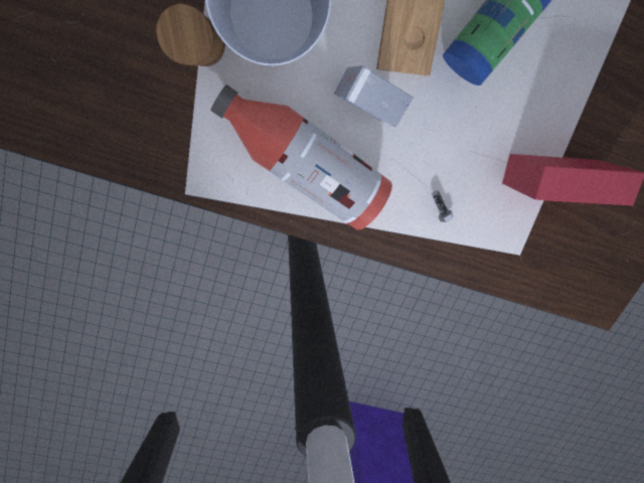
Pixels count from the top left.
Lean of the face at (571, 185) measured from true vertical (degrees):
90
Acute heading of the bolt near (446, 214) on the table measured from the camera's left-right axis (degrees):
61
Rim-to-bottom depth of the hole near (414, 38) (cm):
0.3
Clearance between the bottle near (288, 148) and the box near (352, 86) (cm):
3.7
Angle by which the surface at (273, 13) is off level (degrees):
0
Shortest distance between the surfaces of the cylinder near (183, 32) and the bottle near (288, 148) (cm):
2.3
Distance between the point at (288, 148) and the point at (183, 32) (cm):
12.8
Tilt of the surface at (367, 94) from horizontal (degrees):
0
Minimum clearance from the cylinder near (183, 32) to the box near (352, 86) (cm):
11.9
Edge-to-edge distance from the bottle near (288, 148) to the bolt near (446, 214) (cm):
6.4
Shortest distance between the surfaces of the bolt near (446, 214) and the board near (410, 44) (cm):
12.8
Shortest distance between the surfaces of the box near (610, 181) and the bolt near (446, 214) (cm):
6.9
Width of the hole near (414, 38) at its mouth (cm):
2.2
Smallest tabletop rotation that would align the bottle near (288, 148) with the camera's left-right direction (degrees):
36
